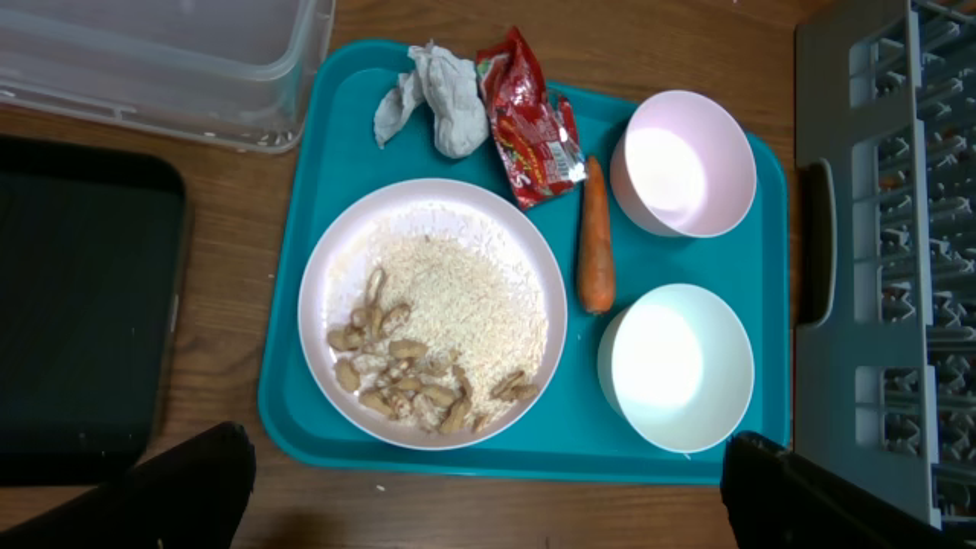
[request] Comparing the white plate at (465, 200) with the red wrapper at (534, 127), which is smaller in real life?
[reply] The red wrapper.
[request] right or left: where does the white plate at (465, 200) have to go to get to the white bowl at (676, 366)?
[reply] Right.
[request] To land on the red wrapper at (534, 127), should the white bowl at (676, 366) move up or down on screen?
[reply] Up.
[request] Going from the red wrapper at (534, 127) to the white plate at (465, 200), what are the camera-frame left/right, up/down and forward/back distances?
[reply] 0.052 metres to the left / 0.061 metres down / 0.023 metres back.
